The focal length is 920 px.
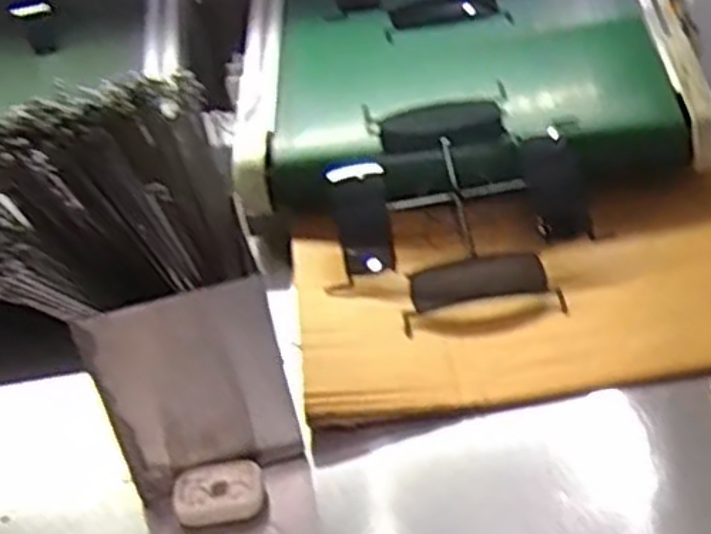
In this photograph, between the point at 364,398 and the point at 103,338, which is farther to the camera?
the point at 364,398

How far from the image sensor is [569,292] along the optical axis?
38.72 inches

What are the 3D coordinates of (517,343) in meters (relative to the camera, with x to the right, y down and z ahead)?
(0.168, 0.080, 0.936)

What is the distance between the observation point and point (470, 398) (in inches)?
34.90

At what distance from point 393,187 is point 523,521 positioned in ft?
2.471

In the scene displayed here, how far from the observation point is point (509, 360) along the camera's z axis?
0.918 meters

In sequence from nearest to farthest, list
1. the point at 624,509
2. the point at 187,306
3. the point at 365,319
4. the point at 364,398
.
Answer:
1. the point at 187,306
2. the point at 364,398
3. the point at 365,319
4. the point at 624,509

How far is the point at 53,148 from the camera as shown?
2.494 feet

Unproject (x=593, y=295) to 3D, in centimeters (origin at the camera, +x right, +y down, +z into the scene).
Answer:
(26.0, 3.1, 98.0)

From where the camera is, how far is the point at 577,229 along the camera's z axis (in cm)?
107.7

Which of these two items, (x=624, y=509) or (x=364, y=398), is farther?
(x=624, y=509)

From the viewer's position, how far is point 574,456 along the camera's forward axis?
153.6cm

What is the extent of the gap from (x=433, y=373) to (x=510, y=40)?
727mm

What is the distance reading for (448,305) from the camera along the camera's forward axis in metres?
0.992

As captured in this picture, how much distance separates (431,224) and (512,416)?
55.6 cm

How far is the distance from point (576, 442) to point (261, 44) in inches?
32.49

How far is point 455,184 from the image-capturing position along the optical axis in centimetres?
107.0

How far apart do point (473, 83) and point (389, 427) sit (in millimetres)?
736

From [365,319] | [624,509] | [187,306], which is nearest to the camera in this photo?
[187,306]

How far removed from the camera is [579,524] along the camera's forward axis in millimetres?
1555

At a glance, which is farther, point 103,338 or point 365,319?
point 365,319

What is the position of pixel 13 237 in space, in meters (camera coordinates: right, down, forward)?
(-0.251, -0.022, 0.724)

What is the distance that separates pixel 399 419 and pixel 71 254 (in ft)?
1.080
